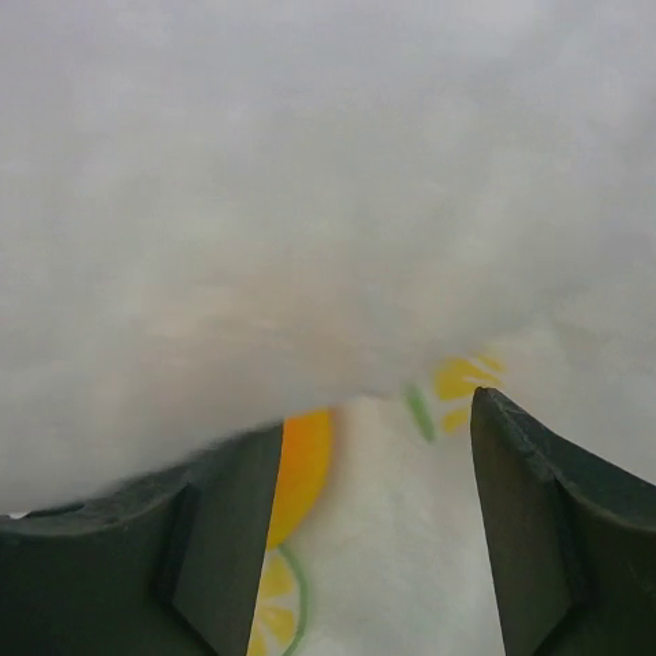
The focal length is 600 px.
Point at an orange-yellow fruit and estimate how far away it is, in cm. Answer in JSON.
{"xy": [304, 463], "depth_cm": 27.7}
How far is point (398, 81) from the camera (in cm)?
29.5
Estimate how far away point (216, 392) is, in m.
0.31
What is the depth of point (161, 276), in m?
0.32
